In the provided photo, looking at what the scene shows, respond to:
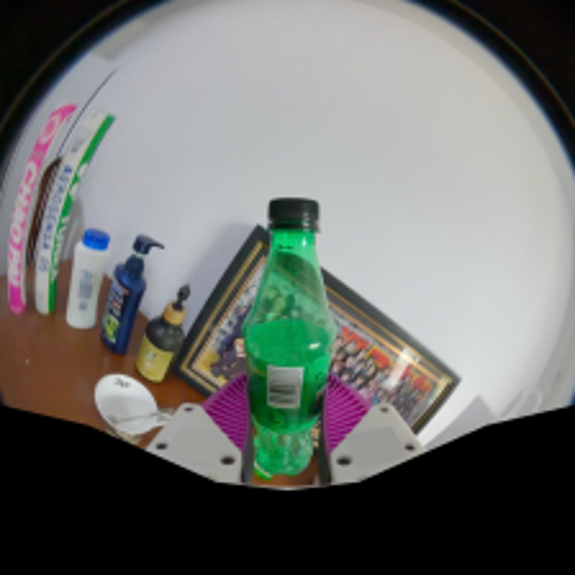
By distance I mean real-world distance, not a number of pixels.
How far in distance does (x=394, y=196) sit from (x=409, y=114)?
0.841 feet

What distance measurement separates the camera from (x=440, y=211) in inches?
16.22

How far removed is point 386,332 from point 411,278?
14.0cm

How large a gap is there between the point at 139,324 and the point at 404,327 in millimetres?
638

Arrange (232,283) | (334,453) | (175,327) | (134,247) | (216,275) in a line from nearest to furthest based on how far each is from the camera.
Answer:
(334,453) → (134,247) → (175,327) → (232,283) → (216,275)

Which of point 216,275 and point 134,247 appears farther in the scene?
point 216,275

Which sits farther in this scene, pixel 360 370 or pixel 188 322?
pixel 188 322

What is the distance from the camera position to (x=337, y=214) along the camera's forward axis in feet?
1.417

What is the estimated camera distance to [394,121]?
0.375m

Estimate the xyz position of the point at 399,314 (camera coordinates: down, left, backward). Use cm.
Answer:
(6.3, -25.1, -46.1)

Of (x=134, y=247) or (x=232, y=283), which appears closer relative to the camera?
(x=134, y=247)

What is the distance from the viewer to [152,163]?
426 millimetres

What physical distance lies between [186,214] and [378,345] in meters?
0.501

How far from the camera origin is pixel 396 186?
1.347 ft

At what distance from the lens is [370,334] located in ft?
1.384

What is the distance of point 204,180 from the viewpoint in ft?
1.420

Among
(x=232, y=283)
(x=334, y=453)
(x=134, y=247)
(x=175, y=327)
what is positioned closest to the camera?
(x=334, y=453)

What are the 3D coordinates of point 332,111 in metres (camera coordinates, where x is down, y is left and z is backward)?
(-0.395, -0.101, -0.383)

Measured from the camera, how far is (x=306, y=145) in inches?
15.99

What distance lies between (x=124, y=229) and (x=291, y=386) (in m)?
0.596

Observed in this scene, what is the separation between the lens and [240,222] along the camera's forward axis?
1.466 ft

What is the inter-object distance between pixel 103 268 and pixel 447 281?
0.733m

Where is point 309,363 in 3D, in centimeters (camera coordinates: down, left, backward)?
(3.5, -1.0, -10.0)
